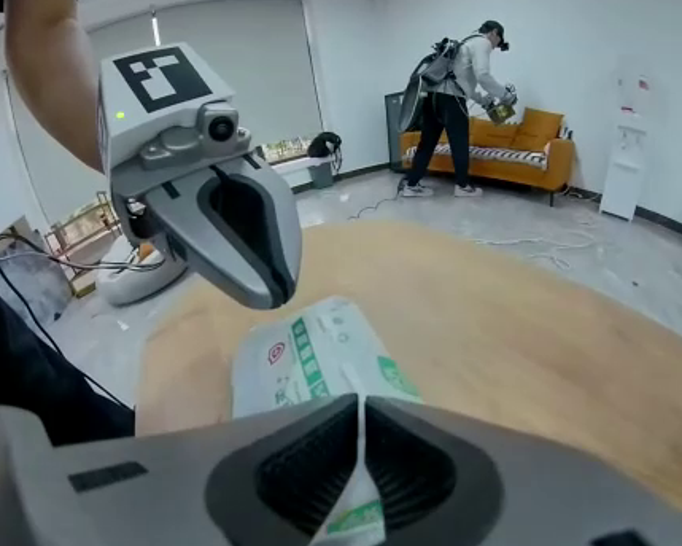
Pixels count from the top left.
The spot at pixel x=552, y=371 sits 5.8 inches from the camera.
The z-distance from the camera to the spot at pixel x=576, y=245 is 39.6 inches.
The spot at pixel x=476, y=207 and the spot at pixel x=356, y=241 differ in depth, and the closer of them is the spot at pixel x=356, y=241.
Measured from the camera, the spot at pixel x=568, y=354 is 6.0 inches away.
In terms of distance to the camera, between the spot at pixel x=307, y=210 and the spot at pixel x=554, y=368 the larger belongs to the spot at pixel x=307, y=210.
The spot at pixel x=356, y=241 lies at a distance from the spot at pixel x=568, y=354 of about 13.2 inches.
